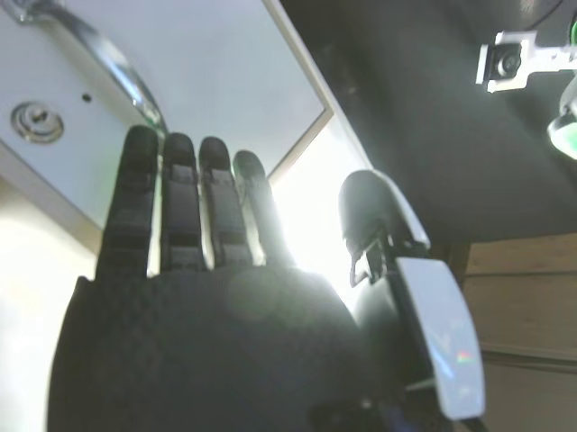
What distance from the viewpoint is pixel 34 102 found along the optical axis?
0.473 feet

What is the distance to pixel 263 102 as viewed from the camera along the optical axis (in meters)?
0.276

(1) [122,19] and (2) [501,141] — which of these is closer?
(1) [122,19]

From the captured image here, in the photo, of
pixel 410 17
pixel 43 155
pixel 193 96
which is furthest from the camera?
pixel 410 17

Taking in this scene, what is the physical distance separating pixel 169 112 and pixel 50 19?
8.0cm

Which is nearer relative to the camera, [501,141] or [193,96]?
[193,96]

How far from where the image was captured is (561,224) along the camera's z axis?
931 millimetres

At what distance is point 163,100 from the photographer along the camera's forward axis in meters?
0.204

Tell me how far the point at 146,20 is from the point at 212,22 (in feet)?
0.204

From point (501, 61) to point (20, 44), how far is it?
0.395 meters

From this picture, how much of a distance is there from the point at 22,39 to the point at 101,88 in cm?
4.3

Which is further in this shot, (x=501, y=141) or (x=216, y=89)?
(x=501, y=141)

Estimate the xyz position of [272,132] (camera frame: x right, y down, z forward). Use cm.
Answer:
(-1.7, -9.8, 28.1)

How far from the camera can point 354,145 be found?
0.756 meters

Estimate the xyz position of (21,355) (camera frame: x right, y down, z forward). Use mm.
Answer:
(-258, 119, 260)

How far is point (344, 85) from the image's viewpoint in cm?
88.3

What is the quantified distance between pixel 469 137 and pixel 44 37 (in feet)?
3.251

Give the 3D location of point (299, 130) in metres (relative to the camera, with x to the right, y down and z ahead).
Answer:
(0.010, -0.109, 0.307)

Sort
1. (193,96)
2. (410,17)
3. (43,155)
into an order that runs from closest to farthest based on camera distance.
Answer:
(43,155) < (193,96) < (410,17)

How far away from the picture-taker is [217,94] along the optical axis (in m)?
0.238

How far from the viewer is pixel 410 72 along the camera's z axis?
0.781 m

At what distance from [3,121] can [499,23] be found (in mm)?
898

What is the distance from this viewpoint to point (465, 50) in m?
0.691
